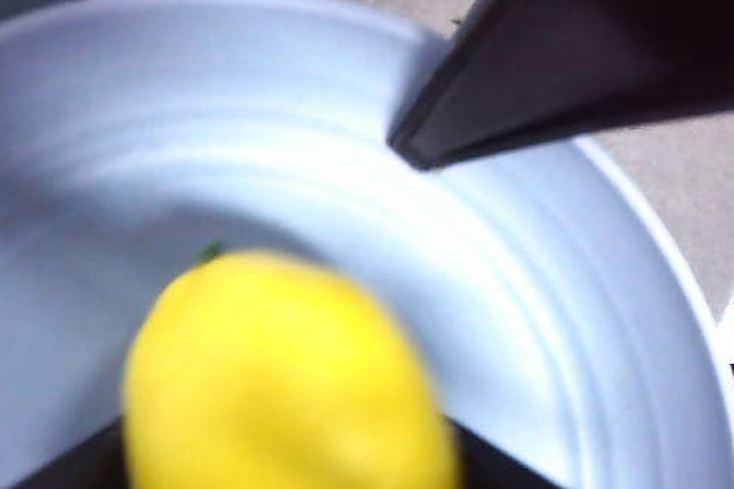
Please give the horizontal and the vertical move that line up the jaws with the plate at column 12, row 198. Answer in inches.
The end effector points straight at the plate at column 12, row 198 after shifting 2.3 in to the left and 1.7 in up.
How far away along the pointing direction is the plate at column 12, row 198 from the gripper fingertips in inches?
Looking down the gripper's axis, the fingertips are behind the plate at column 12, row 198 by 1.0 in.
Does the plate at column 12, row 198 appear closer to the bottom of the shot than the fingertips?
No.
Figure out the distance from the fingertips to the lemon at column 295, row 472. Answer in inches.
The straight-line distance between the gripper tips and the lemon at column 295, row 472 is 1.4 in.
